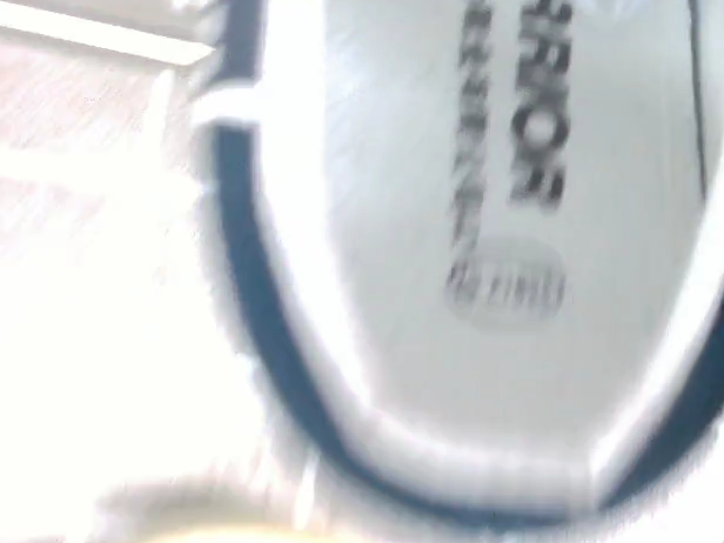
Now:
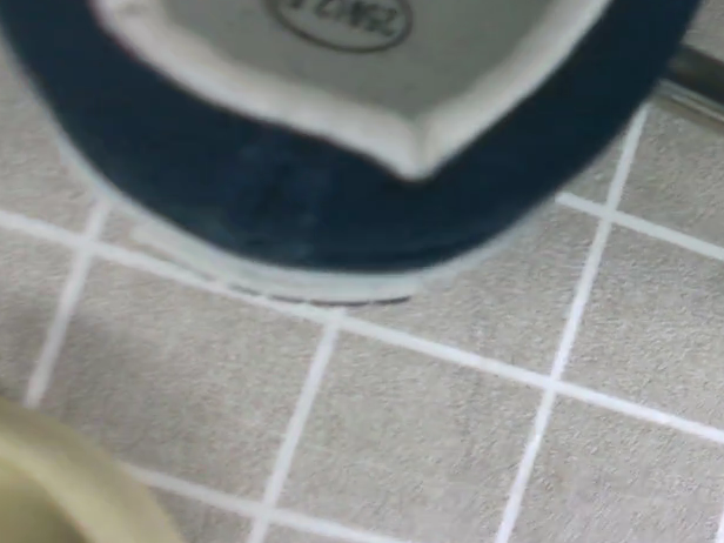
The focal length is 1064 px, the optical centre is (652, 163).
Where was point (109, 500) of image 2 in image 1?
out of view
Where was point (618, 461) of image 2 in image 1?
out of view
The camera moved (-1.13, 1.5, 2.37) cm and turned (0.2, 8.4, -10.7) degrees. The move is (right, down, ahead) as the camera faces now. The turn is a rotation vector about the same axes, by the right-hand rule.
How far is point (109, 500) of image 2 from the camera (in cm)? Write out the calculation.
Same point in image 1: out of view, so can't triangulate
Depth by eye ~ 18.8 cm
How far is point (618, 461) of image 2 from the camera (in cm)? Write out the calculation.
Same point in image 1: out of view, so can't triangulate
Depth by eye ~ 23.2 cm
